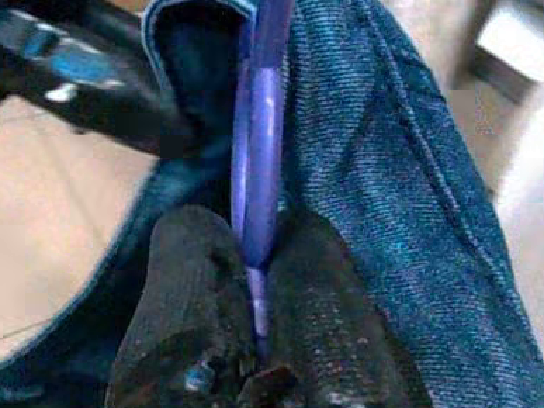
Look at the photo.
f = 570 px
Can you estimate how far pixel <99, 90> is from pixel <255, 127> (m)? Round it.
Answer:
Approx. 0.07 metres.
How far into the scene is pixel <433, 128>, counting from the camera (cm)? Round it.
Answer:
Approx. 12 centimetres.
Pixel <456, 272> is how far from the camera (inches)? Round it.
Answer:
Approx. 4 inches.
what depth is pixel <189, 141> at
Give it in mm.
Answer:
Approx. 134 millimetres.
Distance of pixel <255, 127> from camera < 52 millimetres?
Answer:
No.
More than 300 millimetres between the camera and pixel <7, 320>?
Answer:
Yes.
